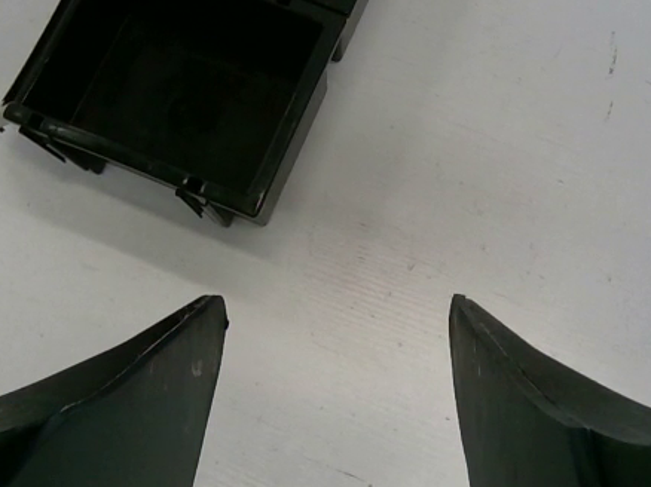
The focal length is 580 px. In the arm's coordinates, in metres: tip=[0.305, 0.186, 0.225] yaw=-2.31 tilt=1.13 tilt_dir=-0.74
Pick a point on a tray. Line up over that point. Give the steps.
Tray: pixel (130, 164)
Going straight down, the gripper lands at: (343, 357)
Gap right in the image ≈ -0.108 m
Gap up in the image ≈ 0.089 m
Image right, in the arm's axes = (cos(yaw), sin(yaw)) = (cos(-2.31), sin(-2.31)) = (-0.674, -0.739)
Image up, in the arm's axes = (-sin(yaw), cos(yaw)) = (0.739, -0.674)
Move = gap right × image right + gap up × image up = -0.108 × (-0.674, -0.739) + 0.089 × (0.739, -0.674) = (0.139, 0.020) m
Target = tip + move = (0.305, 0.186) + (0.139, 0.020) = (0.444, 0.206) m
Distance to move = √(0.139² + 0.020²) = 0.140 m
Lined up already (within 0.02 m)? 0.140 ≥ 0.02, so no
